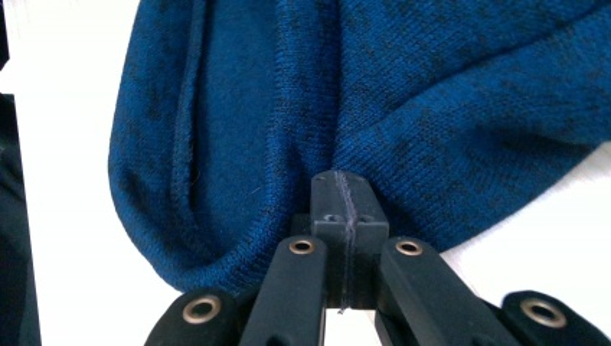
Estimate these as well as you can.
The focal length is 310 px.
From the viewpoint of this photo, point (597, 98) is 8.0 centimetres away.
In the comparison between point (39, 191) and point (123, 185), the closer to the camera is point (123, 185).
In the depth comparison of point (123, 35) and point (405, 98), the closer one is point (405, 98).
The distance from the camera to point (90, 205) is 17.3 centimetres.
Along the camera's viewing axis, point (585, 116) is 8.1 centimetres out.
